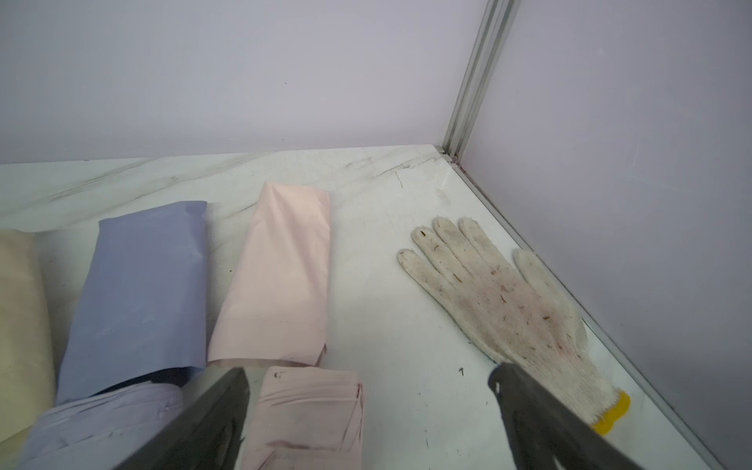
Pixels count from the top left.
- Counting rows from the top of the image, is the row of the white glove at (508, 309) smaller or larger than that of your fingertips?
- smaller
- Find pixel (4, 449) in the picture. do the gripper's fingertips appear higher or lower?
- higher
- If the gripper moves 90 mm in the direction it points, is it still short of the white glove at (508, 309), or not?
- yes
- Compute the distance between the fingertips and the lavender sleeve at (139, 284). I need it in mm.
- 202 mm
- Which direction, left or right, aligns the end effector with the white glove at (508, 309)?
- right
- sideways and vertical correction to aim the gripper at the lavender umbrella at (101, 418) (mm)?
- left: 134 mm / down: 47 mm
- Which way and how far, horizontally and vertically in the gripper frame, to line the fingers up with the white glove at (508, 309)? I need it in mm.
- right: 135 mm / down: 94 mm
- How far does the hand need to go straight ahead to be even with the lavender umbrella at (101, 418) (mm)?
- 14 mm
